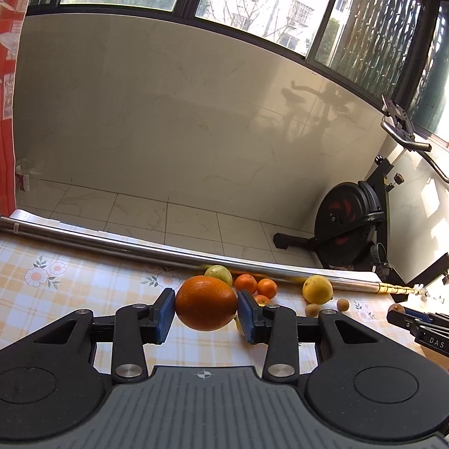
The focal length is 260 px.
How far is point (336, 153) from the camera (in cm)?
126.7
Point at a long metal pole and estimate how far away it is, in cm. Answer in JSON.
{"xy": [187, 259], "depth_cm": 41.3}
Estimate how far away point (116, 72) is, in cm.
98.3
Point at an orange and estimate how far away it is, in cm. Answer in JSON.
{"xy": [204, 301], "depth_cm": 11.6}
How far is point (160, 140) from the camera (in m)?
1.212
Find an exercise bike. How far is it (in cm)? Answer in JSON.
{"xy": [350, 237], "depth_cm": 112.0}
